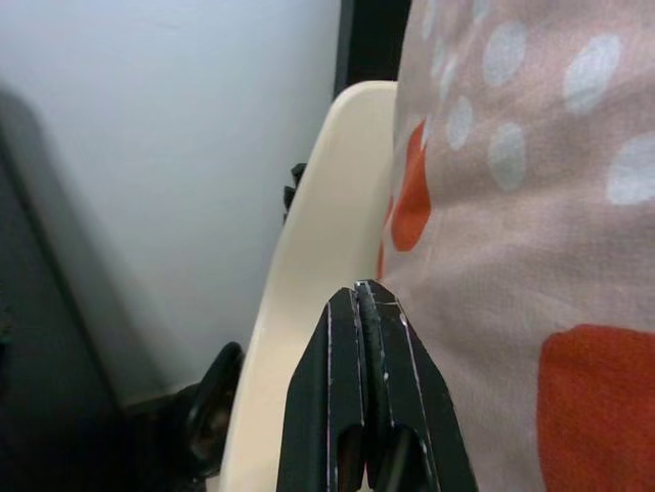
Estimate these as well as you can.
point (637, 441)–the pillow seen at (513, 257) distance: 5 centimeters
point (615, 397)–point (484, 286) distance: 5 centimeters
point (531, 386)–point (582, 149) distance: 6 centimeters
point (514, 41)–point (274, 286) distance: 39 centimeters
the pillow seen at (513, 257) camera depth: 12 centimeters
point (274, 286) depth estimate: 48 centimeters
